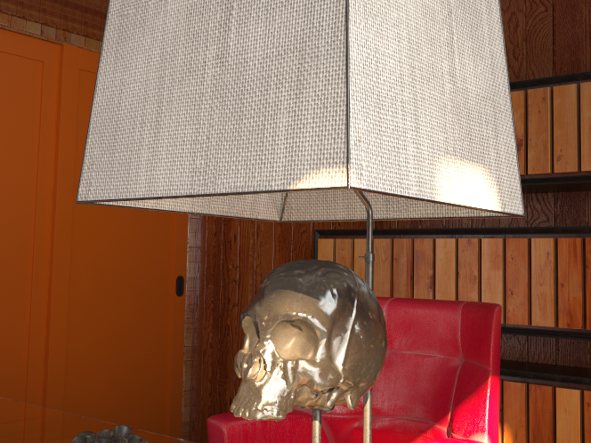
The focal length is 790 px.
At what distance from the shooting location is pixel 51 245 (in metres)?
3.64

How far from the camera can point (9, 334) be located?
3.48 metres

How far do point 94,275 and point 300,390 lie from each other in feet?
10.7

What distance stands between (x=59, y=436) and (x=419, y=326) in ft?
3.41

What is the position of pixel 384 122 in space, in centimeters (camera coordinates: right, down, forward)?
(7, -8, 61)

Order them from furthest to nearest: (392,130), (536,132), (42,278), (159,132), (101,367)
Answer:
(101,367) > (42,278) > (536,132) > (159,132) > (392,130)

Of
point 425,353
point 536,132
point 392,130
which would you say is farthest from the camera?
point 536,132

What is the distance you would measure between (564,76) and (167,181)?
2468 millimetres

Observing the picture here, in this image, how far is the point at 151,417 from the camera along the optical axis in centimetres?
410

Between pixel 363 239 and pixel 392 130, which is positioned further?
pixel 363 239

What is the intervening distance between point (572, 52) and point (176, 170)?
281 cm

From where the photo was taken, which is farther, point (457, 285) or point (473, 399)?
point (457, 285)

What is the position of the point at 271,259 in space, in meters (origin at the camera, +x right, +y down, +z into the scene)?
(-0.13, 0.19, 4.01)

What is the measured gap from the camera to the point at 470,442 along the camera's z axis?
1.84m

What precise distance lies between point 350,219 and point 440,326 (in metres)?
1.39

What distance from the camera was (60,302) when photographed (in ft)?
12.0

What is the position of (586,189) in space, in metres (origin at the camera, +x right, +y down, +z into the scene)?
(1.09, -0.12, 3.03)

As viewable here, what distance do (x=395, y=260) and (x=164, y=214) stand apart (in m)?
1.49

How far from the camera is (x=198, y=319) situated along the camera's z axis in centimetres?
430

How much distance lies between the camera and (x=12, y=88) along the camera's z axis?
3500 millimetres

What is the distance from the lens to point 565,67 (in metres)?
3.15

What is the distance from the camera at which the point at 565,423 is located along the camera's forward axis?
2766mm

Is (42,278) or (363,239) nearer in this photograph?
(363,239)
